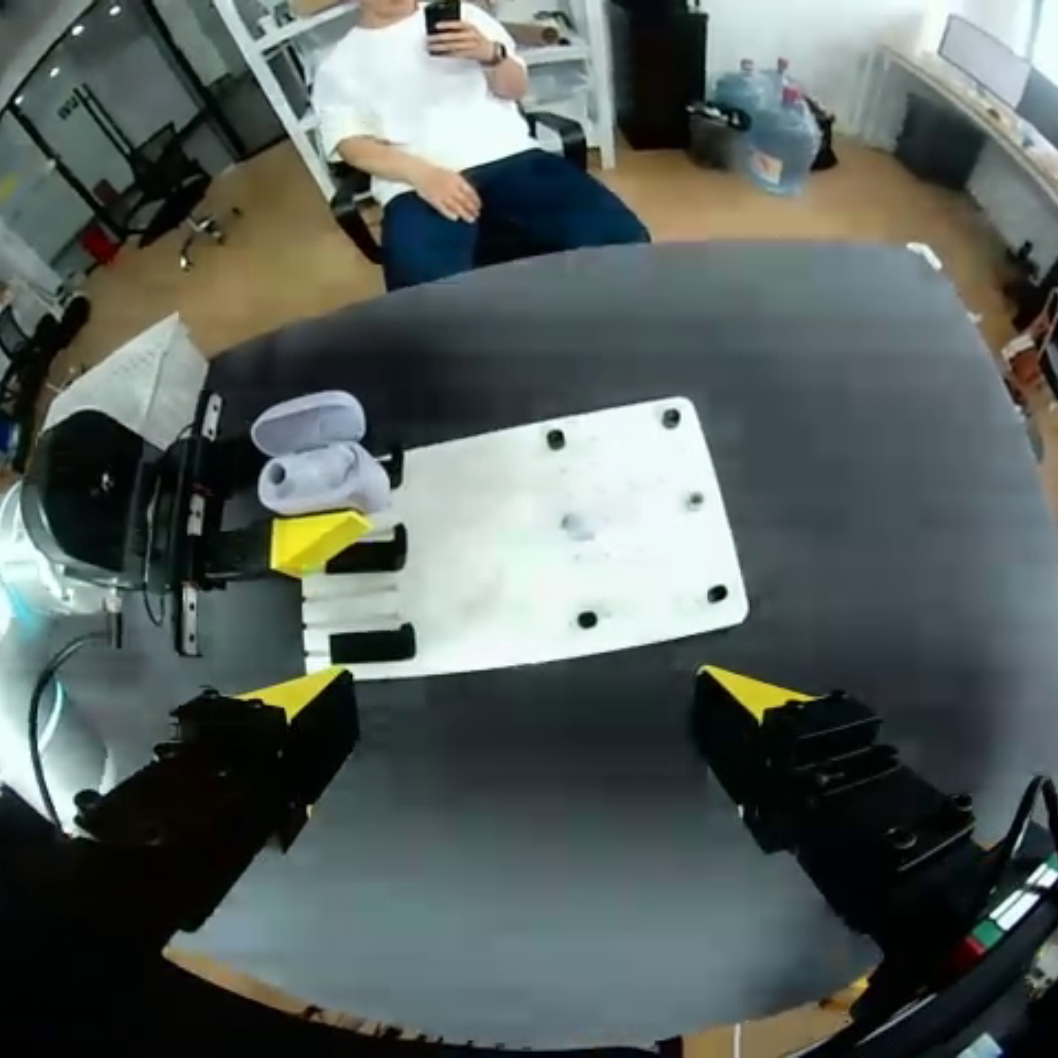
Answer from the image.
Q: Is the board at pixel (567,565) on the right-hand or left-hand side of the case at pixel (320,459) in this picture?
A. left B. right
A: B
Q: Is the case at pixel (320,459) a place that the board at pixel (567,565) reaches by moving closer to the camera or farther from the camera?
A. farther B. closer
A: B
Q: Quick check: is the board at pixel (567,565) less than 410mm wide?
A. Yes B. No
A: A
